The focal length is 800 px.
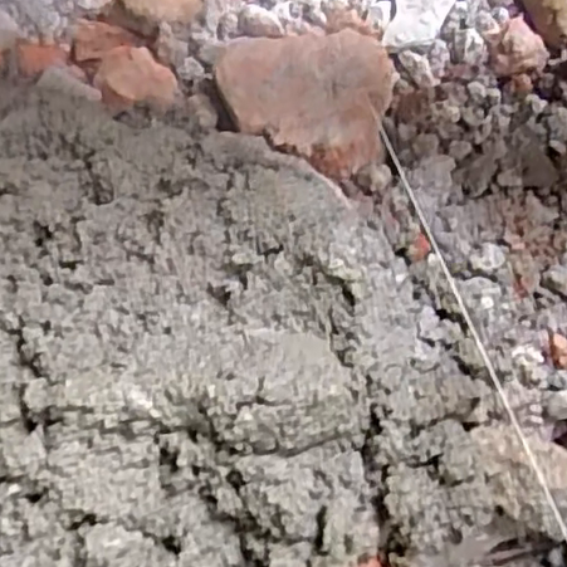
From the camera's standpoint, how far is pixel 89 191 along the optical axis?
390 millimetres

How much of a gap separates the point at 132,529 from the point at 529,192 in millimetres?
256

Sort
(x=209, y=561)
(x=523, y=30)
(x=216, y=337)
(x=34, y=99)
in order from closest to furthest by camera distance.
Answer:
(x=209, y=561), (x=216, y=337), (x=34, y=99), (x=523, y=30)

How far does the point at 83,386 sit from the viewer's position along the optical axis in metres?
0.323

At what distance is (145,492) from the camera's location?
326 mm

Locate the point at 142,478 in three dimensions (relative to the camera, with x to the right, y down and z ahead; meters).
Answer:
(-0.055, 0.076, 0.327)

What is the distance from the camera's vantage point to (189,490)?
1.078ft

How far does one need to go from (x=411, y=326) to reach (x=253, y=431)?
0.085 m

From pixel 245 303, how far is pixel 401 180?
107 millimetres

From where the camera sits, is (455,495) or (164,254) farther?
(164,254)

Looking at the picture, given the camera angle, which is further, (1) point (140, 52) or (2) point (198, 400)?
(1) point (140, 52)

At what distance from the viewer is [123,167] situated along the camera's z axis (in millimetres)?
382

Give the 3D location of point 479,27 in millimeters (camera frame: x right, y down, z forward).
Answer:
(113, -148, 449)

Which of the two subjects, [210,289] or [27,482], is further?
[210,289]

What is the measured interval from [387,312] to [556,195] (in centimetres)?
13.2

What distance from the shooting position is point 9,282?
0.364 m

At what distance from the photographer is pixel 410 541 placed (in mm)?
320

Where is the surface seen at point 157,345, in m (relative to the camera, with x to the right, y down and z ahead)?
(-0.053, 0.025, 0.343)

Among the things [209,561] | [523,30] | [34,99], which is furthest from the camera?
[523,30]

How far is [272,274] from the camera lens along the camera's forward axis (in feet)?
1.180

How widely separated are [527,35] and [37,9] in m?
0.283

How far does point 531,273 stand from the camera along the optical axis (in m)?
0.398

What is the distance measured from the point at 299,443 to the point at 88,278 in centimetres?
11.9
